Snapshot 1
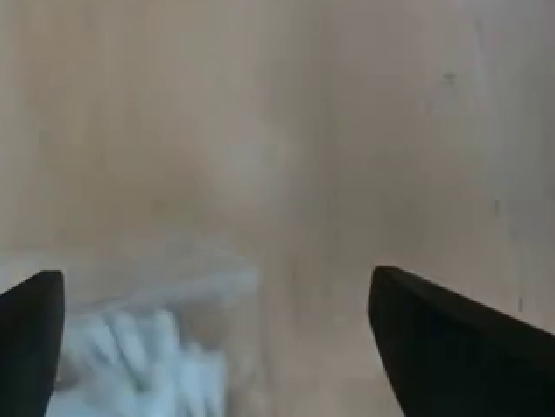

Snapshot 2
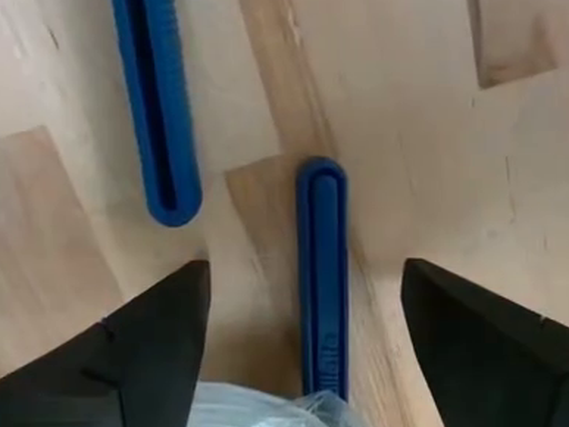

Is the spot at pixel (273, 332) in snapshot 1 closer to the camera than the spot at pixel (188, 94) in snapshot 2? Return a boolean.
False

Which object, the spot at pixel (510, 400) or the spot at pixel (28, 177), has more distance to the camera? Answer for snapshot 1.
The spot at pixel (28, 177).

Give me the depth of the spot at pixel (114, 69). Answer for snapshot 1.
12.3 cm.

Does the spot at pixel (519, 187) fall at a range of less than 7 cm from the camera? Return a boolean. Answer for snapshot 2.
False

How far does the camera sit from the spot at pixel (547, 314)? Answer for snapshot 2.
11.9 cm.

